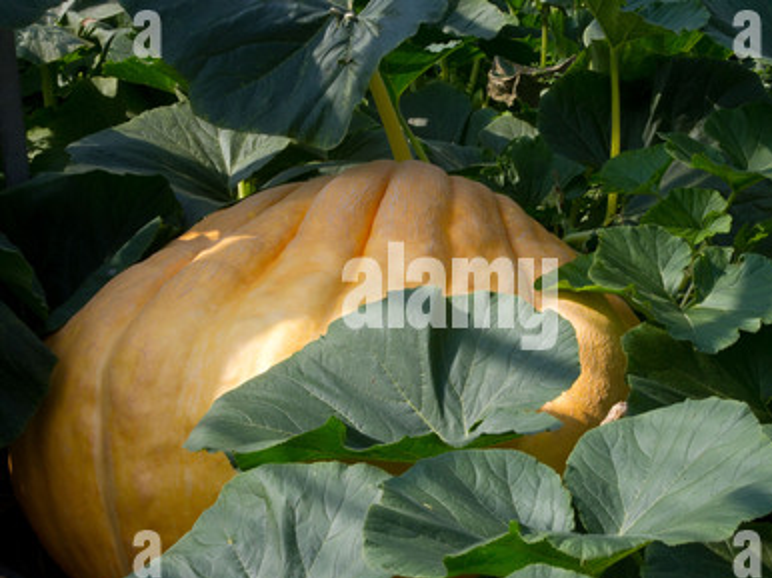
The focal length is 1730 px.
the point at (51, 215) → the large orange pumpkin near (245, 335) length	0.5 metres
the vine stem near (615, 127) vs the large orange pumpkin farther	the vine stem
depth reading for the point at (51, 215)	2.4 metres
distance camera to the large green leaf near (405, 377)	2.0 metres
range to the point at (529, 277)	2.2 metres
